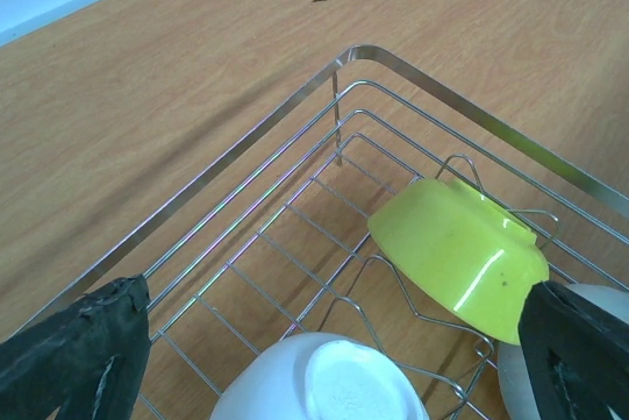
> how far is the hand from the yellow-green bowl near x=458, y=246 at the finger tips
Roughly 151 mm
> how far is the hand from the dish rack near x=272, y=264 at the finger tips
Roughly 256 mm
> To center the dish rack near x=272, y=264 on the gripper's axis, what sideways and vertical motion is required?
49 mm left; 158 mm down
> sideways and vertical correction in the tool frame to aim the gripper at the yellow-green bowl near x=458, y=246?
62 mm right; 75 mm down
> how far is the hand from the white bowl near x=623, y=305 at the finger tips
Roughly 241 mm
